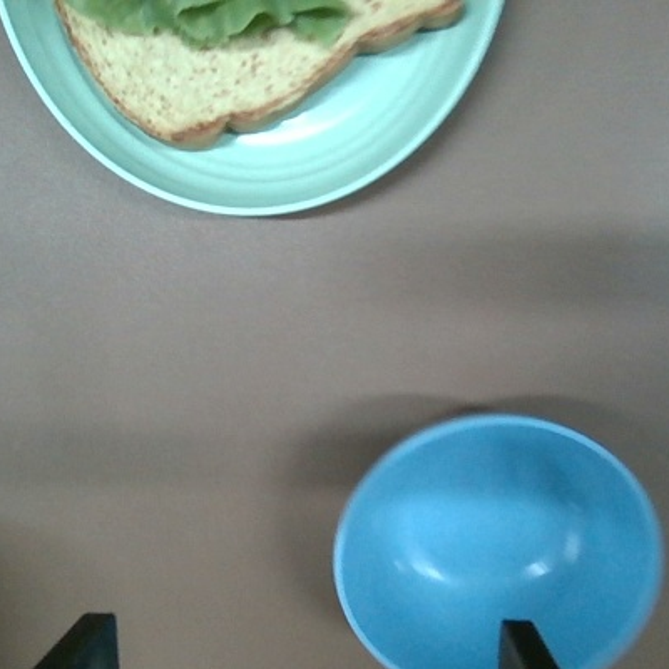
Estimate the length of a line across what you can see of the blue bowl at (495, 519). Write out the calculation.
True span: about 13.6 cm
Edges: (335, 559), (661, 559)
Span in the image = 661 - 335 = 326 px
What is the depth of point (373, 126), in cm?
27.2
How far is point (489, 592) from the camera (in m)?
0.324
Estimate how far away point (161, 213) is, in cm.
29.5
